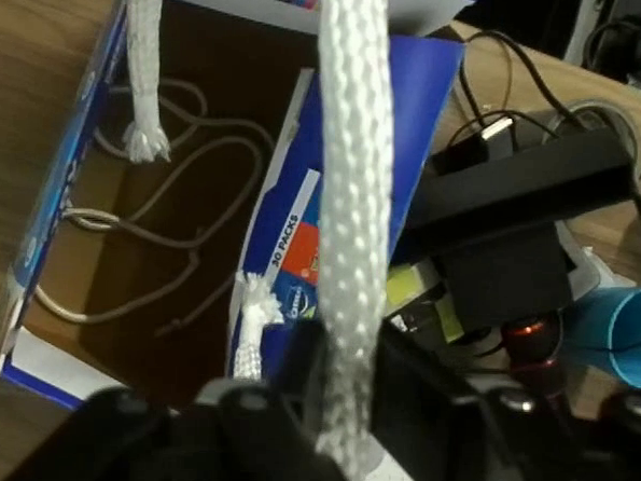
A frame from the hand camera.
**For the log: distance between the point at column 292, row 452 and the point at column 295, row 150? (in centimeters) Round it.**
It comes to 34 cm.

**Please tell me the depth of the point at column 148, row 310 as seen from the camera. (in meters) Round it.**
It's roughly 0.58 m from the lens.

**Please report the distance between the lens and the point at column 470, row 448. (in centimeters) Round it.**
Depth: 11 cm.

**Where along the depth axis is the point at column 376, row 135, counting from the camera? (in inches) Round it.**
Maybe 6 in.

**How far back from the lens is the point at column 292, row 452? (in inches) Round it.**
The camera is 4 in from the point at column 292, row 452.

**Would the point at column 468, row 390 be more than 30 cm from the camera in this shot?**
no

